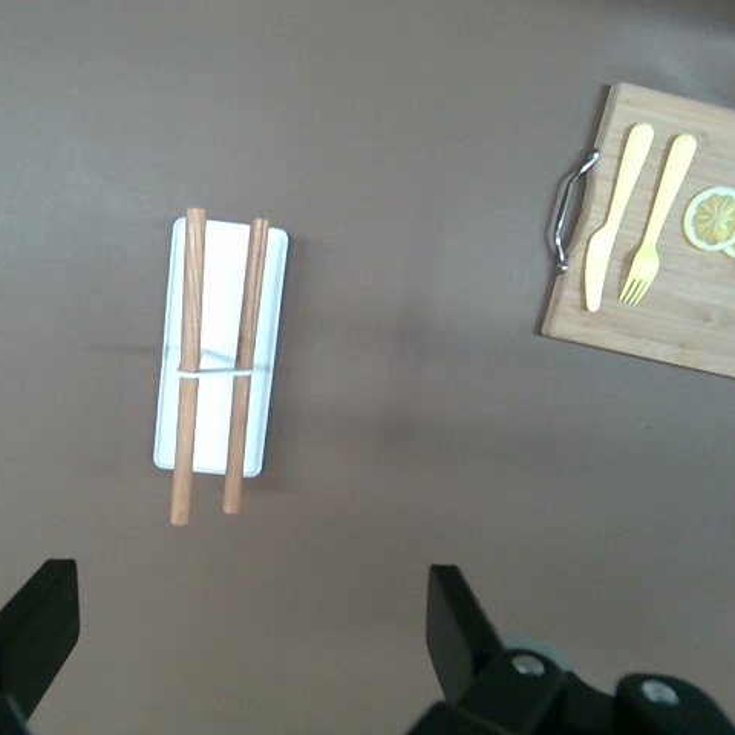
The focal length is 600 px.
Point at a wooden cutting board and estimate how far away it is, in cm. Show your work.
Pixel: (706, 314)
Endpoints: (658, 359), (714, 106)
Span in pixels = sqrt((714 - 658)^2 + (359 - 106)^2) = 259 px
Physical span: about 24.0 cm
Depth = focal length * physical span / span in pixels = 600 * 24.0 / 259 = 55.6 cm
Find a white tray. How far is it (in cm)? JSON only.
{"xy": [227, 238], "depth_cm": 53.1}
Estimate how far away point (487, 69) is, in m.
0.539
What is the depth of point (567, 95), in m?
0.547
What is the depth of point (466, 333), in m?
0.580
